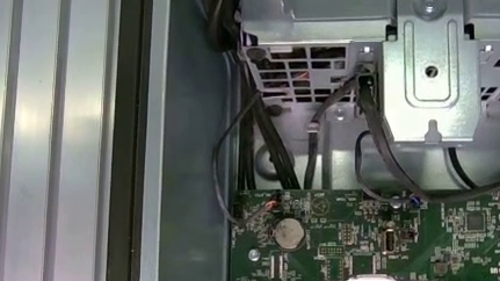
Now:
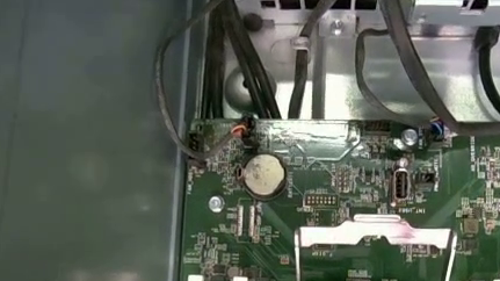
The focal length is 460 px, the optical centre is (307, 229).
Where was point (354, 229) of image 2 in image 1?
out of view
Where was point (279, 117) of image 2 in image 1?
[297, 186]
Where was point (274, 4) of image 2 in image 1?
[291, 99]
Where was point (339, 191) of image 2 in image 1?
[344, 243]
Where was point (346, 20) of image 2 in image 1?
[346, 107]
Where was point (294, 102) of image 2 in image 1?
[308, 174]
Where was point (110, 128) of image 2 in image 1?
[193, 223]
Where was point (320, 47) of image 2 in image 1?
[327, 128]
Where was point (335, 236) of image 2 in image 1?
out of view
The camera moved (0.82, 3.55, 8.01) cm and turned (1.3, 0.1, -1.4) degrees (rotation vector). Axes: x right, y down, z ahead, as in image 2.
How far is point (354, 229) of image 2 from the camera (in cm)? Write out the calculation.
In image 1: out of view, so can't triangulate
Depth ≈ 17.7 cm
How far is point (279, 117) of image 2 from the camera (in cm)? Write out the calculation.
In image 1: (297, 186)
Lens distortion: small
Corrected for the turn = (297, 186) rotated by (-1.3, -0.1, 1.4) degrees = (297, 196)
Disparity in y = 196 - 117 = 79 px
Pixels from centre = 196 - 229 = -33 px
Depth = (focal length · move down - pixels from centre · move ahead) / disparity = (460 · 3.55 - (-33) · 8.01) / 79 = (1633 - (-264.33)) / 79 = 1897.33 / 79 = 24.0 cm
